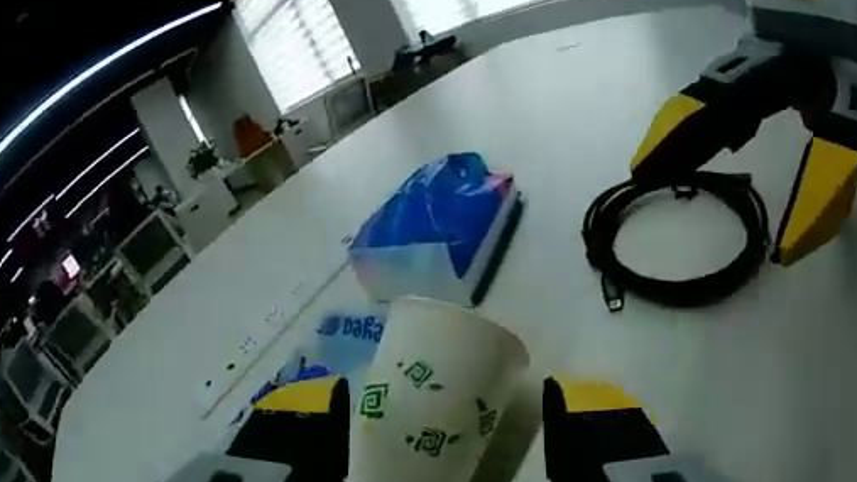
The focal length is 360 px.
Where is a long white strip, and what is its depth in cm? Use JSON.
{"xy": [267, 327], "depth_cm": 31.5}
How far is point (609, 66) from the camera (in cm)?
62.0
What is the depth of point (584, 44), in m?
0.904
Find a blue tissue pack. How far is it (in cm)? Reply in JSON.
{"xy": [436, 230], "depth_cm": 24.5}
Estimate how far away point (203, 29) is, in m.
3.503
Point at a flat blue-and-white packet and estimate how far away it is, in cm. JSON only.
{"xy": [343, 335], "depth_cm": 22.6}
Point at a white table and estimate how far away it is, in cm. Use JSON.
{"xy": [597, 107], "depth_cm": 45.8}
